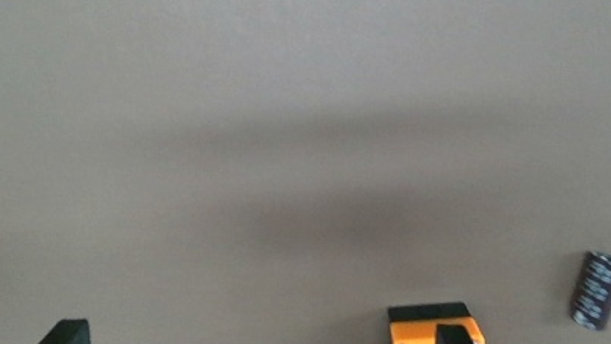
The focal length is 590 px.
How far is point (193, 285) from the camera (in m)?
0.534
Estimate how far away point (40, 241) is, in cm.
53.2
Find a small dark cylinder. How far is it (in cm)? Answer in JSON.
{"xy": [598, 290], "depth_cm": 49.9}
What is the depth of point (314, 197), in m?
0.519
